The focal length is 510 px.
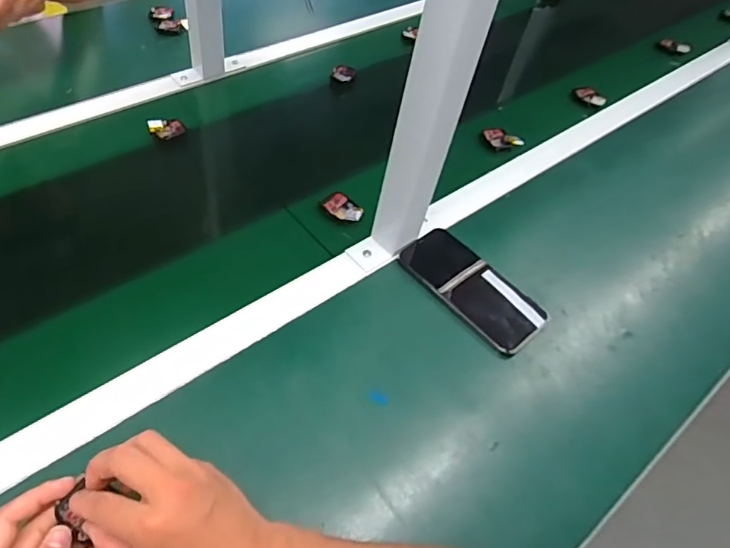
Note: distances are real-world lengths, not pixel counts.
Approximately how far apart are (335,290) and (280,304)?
6.1 cm

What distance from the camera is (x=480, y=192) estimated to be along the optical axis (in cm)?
67.2

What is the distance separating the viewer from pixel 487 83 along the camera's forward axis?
1.447 m

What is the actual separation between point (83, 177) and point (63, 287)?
300 millimetres

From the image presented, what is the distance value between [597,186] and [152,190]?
0.812 meters

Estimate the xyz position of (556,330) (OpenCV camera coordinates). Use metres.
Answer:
(0.193, 0.055, 0.561)

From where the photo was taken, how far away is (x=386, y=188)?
0.537 metres

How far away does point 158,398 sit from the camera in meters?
0.451

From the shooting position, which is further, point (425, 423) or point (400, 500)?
point (425, 423)

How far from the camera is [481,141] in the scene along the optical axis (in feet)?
2.409

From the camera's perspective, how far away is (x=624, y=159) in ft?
2.480

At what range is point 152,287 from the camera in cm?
57.3

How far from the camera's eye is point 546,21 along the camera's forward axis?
1235 mm

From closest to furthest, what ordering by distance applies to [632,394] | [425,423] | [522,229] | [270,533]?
[270,533], [425,423], [632,394], [522,229]

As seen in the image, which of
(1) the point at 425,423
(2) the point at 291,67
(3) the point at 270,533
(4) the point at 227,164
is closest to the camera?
(3) the point at 270,533

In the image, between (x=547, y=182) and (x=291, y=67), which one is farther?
(x=291, y=67)

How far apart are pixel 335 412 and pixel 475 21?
34.8 cm

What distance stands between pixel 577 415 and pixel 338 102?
54.9 centimetres

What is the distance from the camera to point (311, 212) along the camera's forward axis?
24.38 inches

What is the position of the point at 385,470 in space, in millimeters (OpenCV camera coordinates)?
(14, 164, 455)

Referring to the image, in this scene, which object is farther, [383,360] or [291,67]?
[291,67]

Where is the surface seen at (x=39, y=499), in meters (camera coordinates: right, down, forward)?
(-0.218, 0.150, 0.331)

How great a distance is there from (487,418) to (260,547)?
23.8 centimetres
